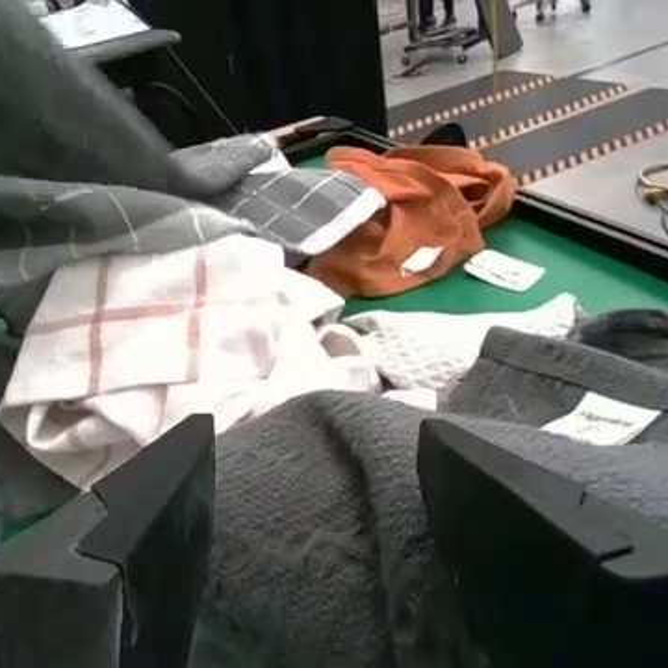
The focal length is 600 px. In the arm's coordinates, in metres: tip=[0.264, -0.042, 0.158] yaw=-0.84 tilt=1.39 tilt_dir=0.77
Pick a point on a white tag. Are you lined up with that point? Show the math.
White tag: pixel (492, 268)
Going straight down, the gripper lands at: (354, 590)
Offset right in the picture ≈ 0.130 m
Offset up in the picture ≈ 0.328 m
Picture right, in the arm's axes = (cos(yaw), sin(yaw)) = (cos(-0.84), sin(-0.84)) = (0.667, -0.745)
Picture up, in the arm's axes = (-sin(yaw), cos(yaw)) = (0.745, 0.667)
Move = offset right × picture right + offset up × picture up = 0.130 × (0.667, -0.745) + 0.328 × (0.745, 0.667) = (0.331, 0.122) m
Target = tip + move = (0.264, -0.042) + (0.331, 0.122) = (0.595, 0.080) m
Length of the move = √(0.331² + 0.122²) = 0.353 m
Lined up (within 0.02 m)? 0.353 ≥ 0.02, so no
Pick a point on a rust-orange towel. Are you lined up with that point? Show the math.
Rust-orange towel: pixel (448, 192)
Going straight down, the gripper lands at: (354, 590)
Offset right in the picture ≈ 0.111 m
Offset up in the picture ≈ 0.374 m
Picture right, in the arm's axes = (cos(yaw), sin(yaw)) = (cos(-0.84), sin(-0.84)) = (0.667, -0.745)
Picture up, in the arm's axes = (-sin(yaw), cos(yaw)) = (0.745, 0.667)
Move = offset right × picture right + offset up × picture up = 0.111 × (0.667, -0.745) + 0.374 × (0.745, 0.667) = (0.353, 0.167) m
Target = tip + move = (0.264, -0.042) + (0.353, 0.167) = (0.617, 0.125) m
Length of the move = √(0.353² + 0.167²) = 0.391 m
Lined up (within 0.02 m)? 0.391 ≥ 0.02, so no
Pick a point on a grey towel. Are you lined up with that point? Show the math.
Grey towel: pixel (30, 186)
Going straight down, the gripper lands at: (354, 590)
Offset right in the picture ≈ -0.137 m
Offset up in the picture ≈ 0.225 m
Picture right, in the arm's axes = (cos(yaw), sin(yaw)) = (cos(-0.84), sin(-0.84)) = (0.667, -0.745)
Picture up, in the arm's axes = (-sin(yaw), cos(yaw)) = (0.745, 0.667)
Move = offset right × picture right + offset up × picture up = -0.137 × (0.667, -0.745) + 0.225 × (0.745, 0.667) = (0.076, 0.252) m
Target = tip + move = (0.264, -0.042) + (0.076, 0.252) = (0.340, 0.210) m
Length of the move = √(0.076² + 0.252²) = 0.263 m
Lined up (within 0.02 m)? 0.263 ≥ 0.02, so no
